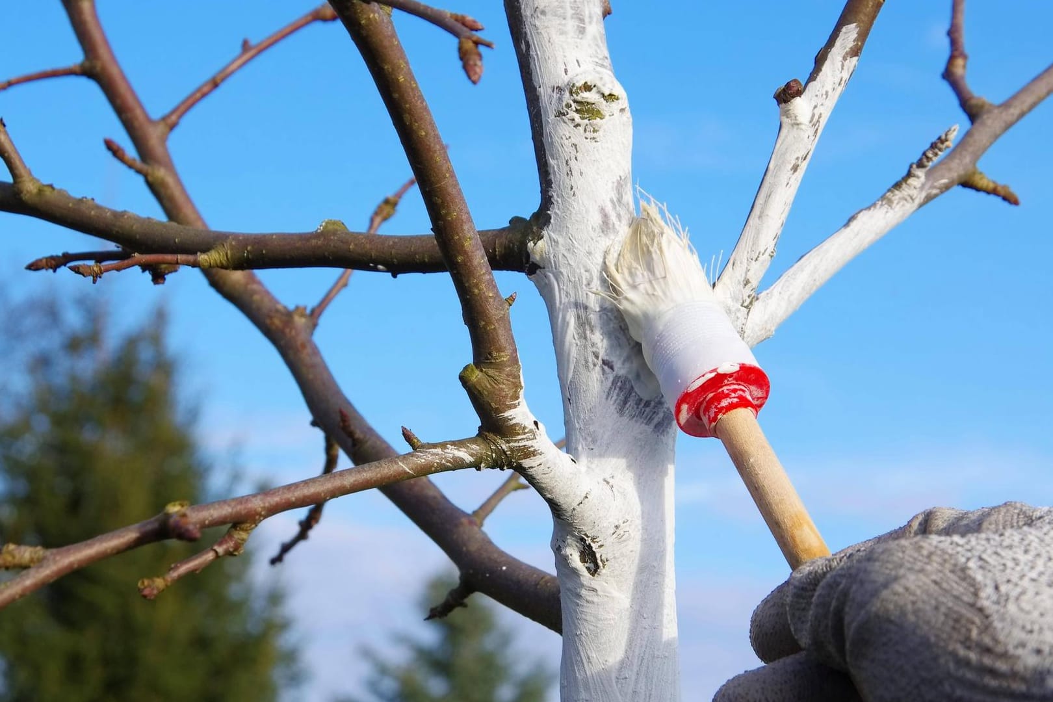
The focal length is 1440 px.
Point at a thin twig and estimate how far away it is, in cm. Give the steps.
Location: (374, 226)
Endpoints: (312, 321), (411, 178)
Size in pixels = √((411 − 312)² + (321 − 178)²) = 174 px
True size ≈ 11.2 cm
Depth = focal length × true size ÷ size in pixels = 1440 × 11.2 ÷ 174 = 92.7 cm
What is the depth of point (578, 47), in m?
0.677
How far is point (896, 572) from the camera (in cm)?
45.4
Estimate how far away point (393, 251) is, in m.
0.692
